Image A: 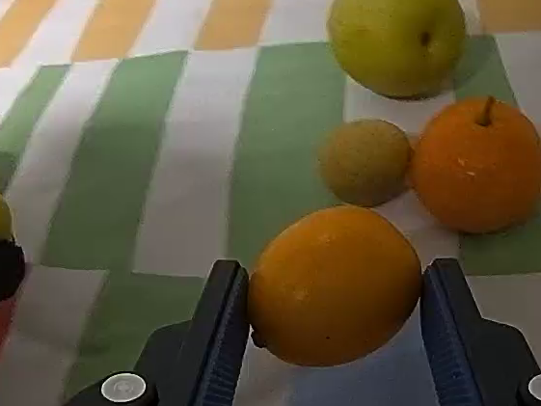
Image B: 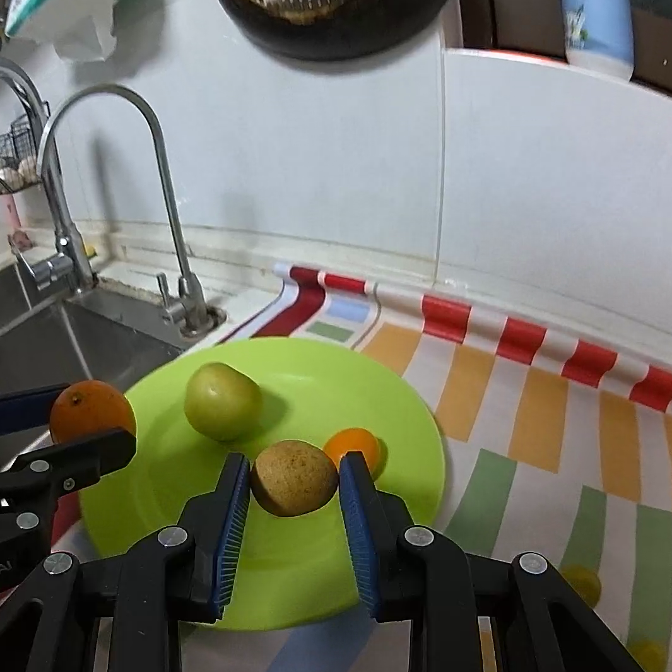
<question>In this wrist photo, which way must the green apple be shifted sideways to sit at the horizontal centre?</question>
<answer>right</answer>
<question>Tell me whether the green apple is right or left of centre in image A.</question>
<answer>right</answer>
